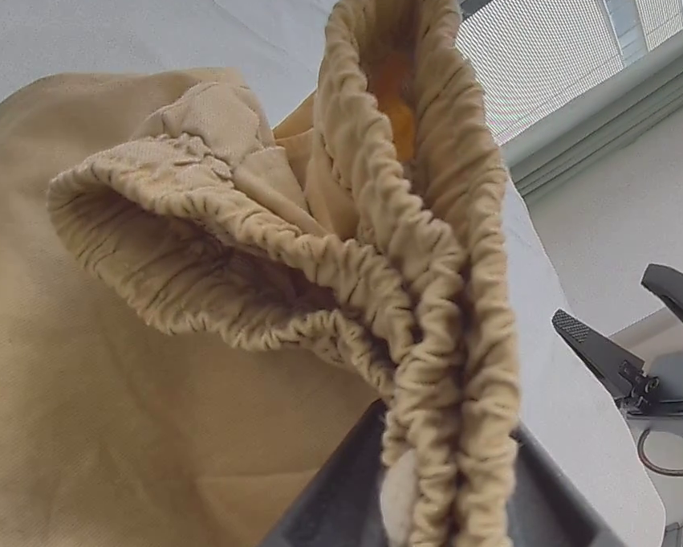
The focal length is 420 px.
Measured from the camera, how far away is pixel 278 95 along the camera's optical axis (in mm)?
390

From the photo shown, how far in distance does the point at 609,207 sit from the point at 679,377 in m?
1.834

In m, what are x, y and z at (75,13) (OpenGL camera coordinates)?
(-0.193, 0.164, -0.233)

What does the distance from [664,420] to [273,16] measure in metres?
0.549

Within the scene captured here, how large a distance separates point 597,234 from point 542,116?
0.618 metres

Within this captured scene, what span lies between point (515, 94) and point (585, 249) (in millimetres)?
816

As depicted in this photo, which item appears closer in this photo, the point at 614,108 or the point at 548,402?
the point at 548,402

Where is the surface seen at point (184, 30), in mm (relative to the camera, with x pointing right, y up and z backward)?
(-145, 200, -317)

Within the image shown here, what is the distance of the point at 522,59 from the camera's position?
1.289 meters

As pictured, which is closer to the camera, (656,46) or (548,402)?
(548,402)

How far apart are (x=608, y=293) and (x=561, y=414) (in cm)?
140.6

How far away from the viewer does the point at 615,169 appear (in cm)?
165.6

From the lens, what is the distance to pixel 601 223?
168.2 centimetres

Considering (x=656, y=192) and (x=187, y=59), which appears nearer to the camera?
(x=187, y=59)

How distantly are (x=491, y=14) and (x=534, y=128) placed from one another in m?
0.602

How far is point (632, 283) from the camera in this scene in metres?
1.547

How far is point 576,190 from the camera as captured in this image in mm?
1779

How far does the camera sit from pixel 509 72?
1337 mm

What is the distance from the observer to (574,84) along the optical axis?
1.404 meters

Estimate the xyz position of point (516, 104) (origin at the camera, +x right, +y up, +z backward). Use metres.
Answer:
(0.695, 0.672, -1.476)

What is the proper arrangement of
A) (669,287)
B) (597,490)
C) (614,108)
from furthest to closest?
(614,108), (597,490), (669,287)

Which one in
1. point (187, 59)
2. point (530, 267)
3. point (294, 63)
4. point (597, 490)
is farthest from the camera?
point (530, 267)

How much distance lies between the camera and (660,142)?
151.3 centimetres
